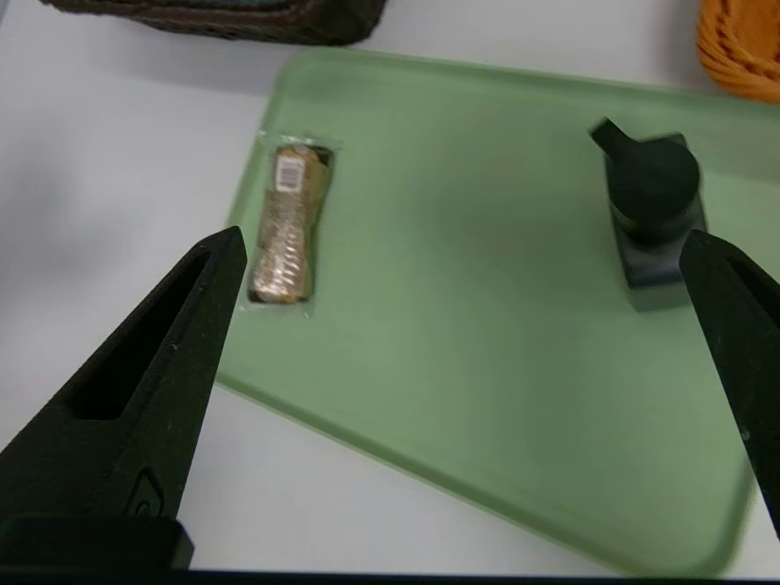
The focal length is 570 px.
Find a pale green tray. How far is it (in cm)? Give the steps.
Location: (474, 360)
Endpoints: (487, 507), (564, 76)
Size in the image = sqrt((564 - 487)^2 + (507 - 76)^2) = 438 px
Real size: about 27.2 cm
Distance from the camera = focal length * real size / size in the image = 570 * 27.2 / 438 = 35.4 cm
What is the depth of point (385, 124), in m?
0.412
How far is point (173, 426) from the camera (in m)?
0.084
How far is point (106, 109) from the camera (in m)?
0.540
